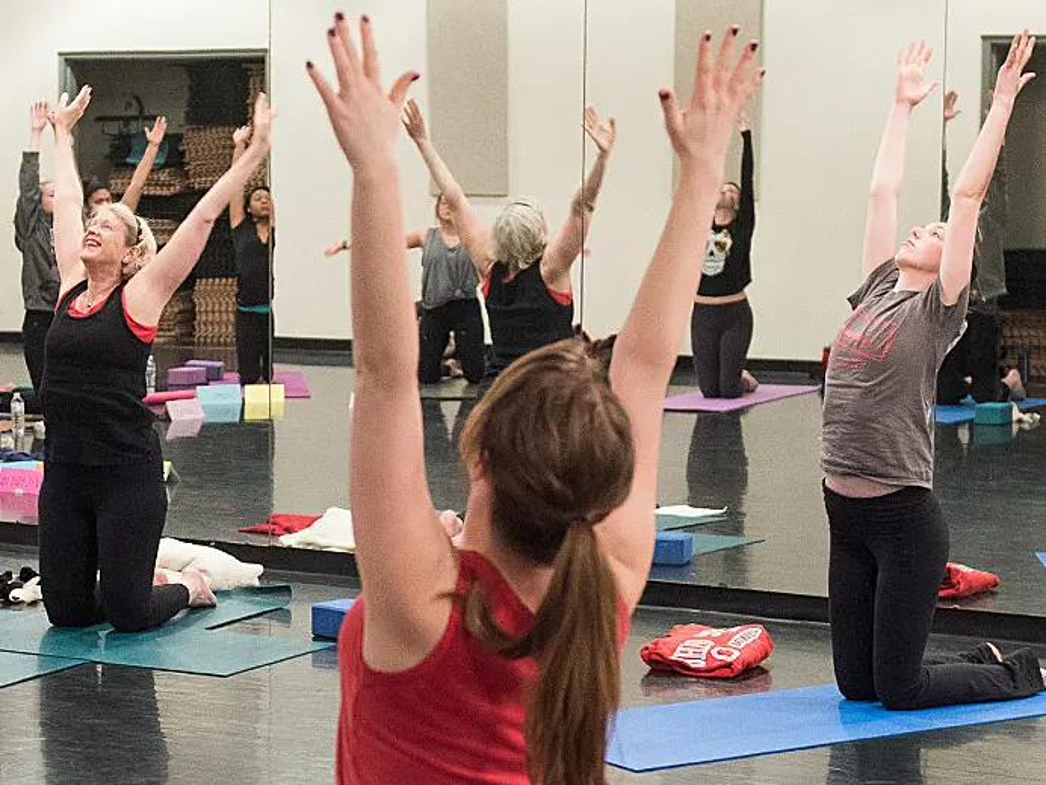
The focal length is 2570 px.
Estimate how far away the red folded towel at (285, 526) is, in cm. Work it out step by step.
Endpoints: (238, 531), (321, 515)
Actual span ≈ 31.5 cm
Span in pixels = √((321 − 238)² + (531 − 515)²) = 85 px
Distance = focal length × actual span ÷ span in pixels = 2570 × 31.5 ÷ 85 = 952.4 cm
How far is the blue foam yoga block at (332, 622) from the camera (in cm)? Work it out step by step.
Endpoints: (333, 600), (333, 642)
Actual span ≈ 12.6 cm
Span in pixels = 642 − 600 = 42 px
Distance = focal length × actual span ÷ span in pixels = 2570 × 12.6 ÷ 42 = 771.0 cm
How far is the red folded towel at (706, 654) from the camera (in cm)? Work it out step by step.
Endpoints: (639, 650), (772, 650)
Actual span ≈ 36.5 cm
Span in pixels = 772 − 639 = 133 px
Distance = focal length × actual span ÷ span in pixels = 2570 × 36.5 ÷ 133 = 705.3 cm
